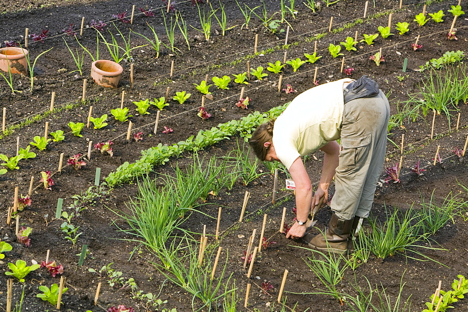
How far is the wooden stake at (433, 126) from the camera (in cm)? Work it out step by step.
Edge pixels: (435, 110), (431, 138)
Physical size parallel to the image plane: about 28.9 cm
Apparent size = sqrt((435 - 431)^2 + (138 - 110)^2) = 28 px
Focal length: about 1060 px
Depth = focal length * physical size / apparent size = 1060 * 28.9 / 28 = 1094.1 cm
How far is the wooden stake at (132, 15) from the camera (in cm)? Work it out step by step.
Edge pixels: (134, 4), (130, 23)
Physical size parallel to the image plane: about 24.5 cm
Apparent size = sqrt((134 - 130)^2 + (23 - 4)^2) = 19 px
Depth = focal length * physical size / apparent size = 1060 * 24.5 / 19 = 1366.8 cm
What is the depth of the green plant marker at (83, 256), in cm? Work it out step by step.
Edge pixels: (85, 244), (80, 266)
Physical size parallel to the image plane: about 14.6 cm
Apparent size = sqrt((85 - 80)^2 + (266 - 244)^2) = 23 px
Depth = focal length * physical size / apparent size = 1060 * 14.6 / 23 = 672.9 cm
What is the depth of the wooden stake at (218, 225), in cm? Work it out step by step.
Edge pixels: (220, 207), (216, 239)
Physical size parallel to the image plane: about 24.1 cm
Apparent size = sqrt((220 - 216)^2 + (239 - 207)^2) = 32 px
Depth = focal length * physical size / apparent size = 1060 * 24.1 / 32 = 798.3 cm
